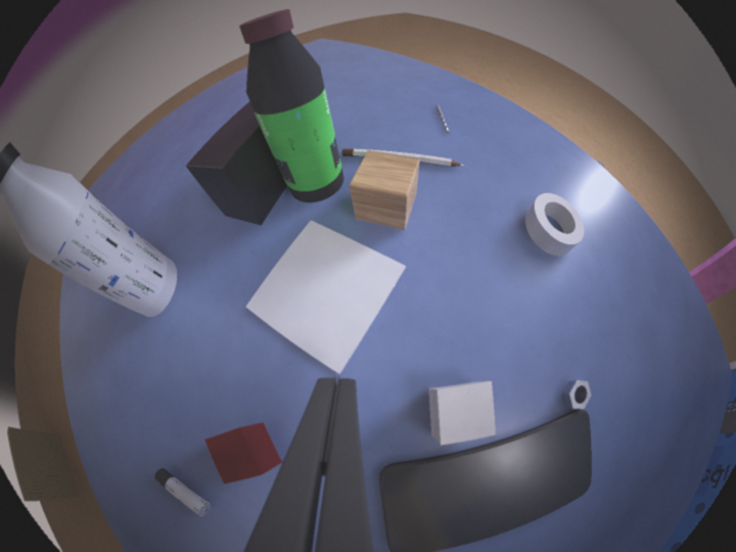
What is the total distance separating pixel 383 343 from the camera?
157 mm

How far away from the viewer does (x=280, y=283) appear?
0.581ft

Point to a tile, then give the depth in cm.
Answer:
(325, 293), 17.1 cm

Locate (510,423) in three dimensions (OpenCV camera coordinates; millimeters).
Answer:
(91, 94, 127)

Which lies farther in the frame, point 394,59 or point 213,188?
point 394,59

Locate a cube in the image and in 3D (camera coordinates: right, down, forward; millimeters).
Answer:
[462, 412], at (47, 68, 110)

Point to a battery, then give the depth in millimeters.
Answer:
(182,492), 105 millimeters

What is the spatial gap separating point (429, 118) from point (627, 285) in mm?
274

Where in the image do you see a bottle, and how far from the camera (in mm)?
(291, 107), 126 mm

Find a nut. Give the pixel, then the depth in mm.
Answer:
(582, 395), 122 mm

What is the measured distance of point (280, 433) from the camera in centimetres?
13.7

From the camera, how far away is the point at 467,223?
0.188 meters

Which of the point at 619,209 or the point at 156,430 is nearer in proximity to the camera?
the point at 156,430

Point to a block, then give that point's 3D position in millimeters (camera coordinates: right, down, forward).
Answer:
(384,188), at (11, -56, 158)

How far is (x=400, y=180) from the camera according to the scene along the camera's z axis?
160 millimetres

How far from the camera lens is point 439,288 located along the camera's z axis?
0.554ft

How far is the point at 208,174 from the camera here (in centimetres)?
15.2

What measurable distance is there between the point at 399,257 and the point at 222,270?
14.3 cm

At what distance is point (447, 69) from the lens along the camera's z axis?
167.3cm

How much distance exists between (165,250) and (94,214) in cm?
11.2

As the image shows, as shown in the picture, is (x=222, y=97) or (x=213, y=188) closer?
(x=213, y=188)

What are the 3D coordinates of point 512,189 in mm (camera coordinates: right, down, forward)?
(132, -79, 200)

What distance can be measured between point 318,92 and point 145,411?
283 millimetres
